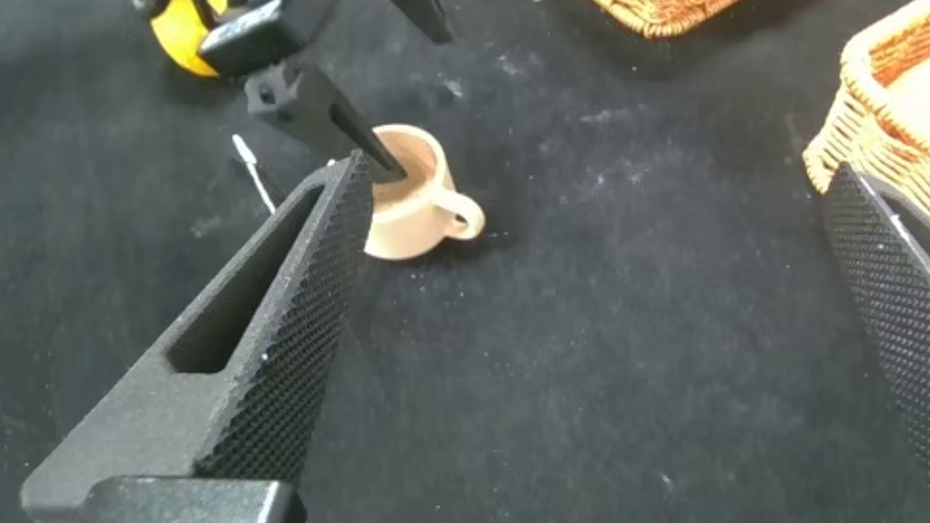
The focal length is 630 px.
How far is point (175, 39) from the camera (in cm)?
35.3
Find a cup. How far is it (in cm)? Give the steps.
Pixel: (425, 214)
Endpoints: (423, 252), (432, 137)
Size in pixels = sqrt((432 - 423)^2 + (252 - 137)^2) = 115 px
True size: about 5.4 cm
Depth = focal length * true size / size in pixels = 630 * 5.4 / 115 = 29.6 cm
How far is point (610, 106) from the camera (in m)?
0.345
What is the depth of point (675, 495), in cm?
23.2
